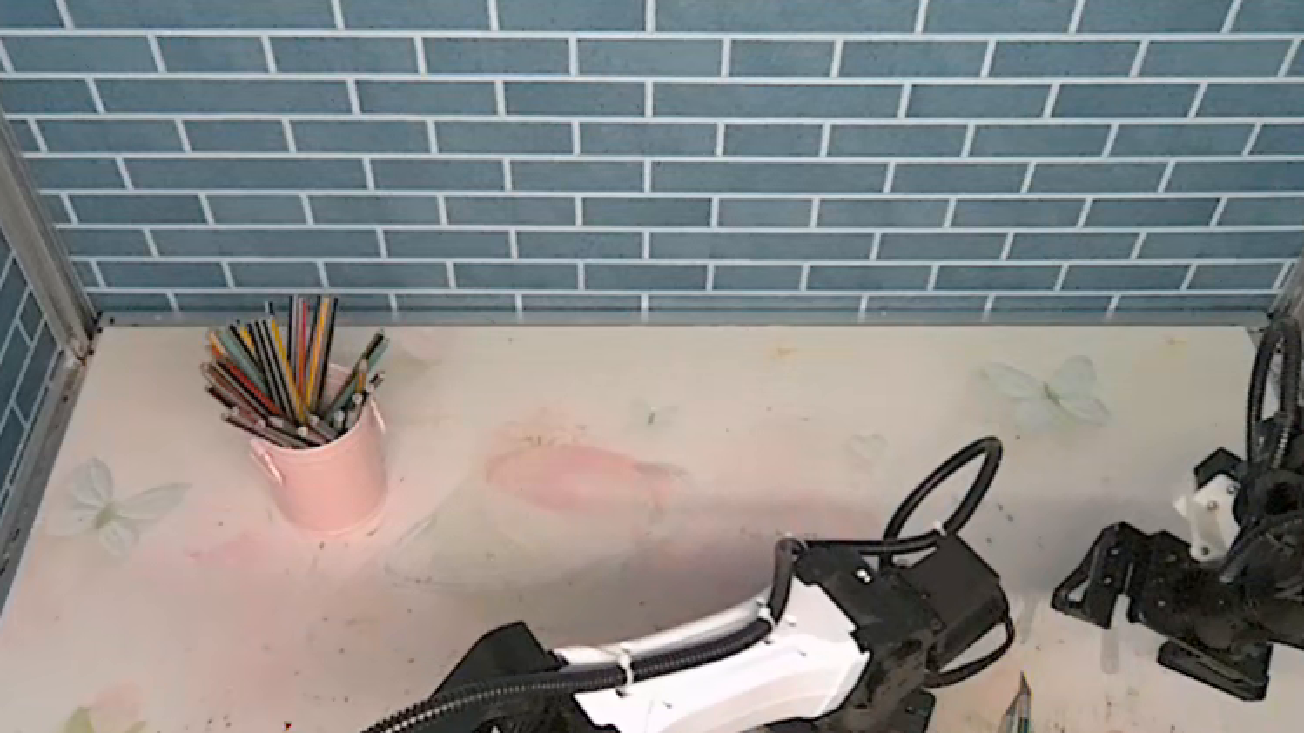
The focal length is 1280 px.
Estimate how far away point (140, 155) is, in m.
1.124
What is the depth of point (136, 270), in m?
1.229
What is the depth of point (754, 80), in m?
1.063
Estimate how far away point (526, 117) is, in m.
1.094
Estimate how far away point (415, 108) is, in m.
1.084
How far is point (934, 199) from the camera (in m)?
1.170
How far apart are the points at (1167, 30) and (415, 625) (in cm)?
77.4
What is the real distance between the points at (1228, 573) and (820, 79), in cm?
52.5
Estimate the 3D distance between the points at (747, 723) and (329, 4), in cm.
67.8
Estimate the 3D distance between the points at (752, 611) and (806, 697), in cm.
5.3
